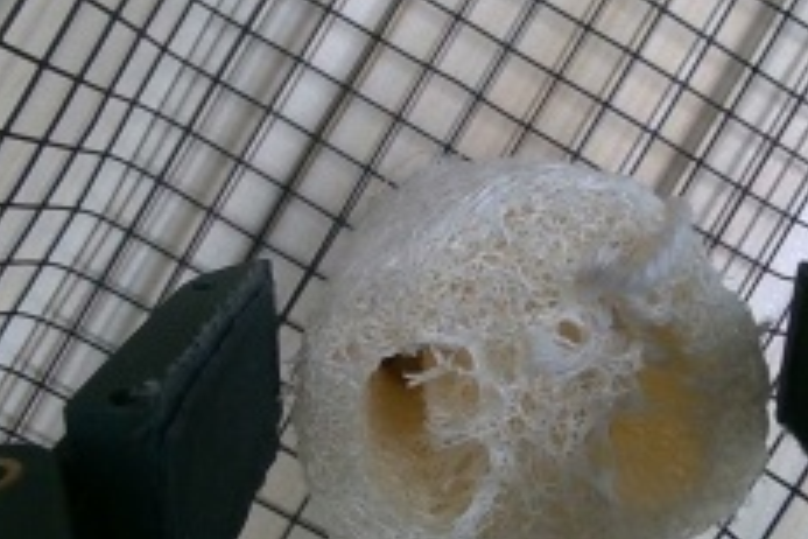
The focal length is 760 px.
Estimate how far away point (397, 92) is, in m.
0.171
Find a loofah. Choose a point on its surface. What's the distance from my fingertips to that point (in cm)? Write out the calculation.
Where the fingertips would meet: pixel (530, 313), depth ≈ 11.4 cm
Loofah: pixel (529, 376), depth ≈ 9.3 cm
Forward = object depth − fingertip depth = 9.3 − 11.4 = -2.1 cm
Right of the fingertips ≈ -0.2 cm
Down from the fingertips ≈ 0.6 cm
Distance = √(forward² + right² + down²) = √((-2.1)² + (-0.2)² + 0.6²) = 2.2 cm
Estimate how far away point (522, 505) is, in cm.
9.9
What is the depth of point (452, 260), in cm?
8.9
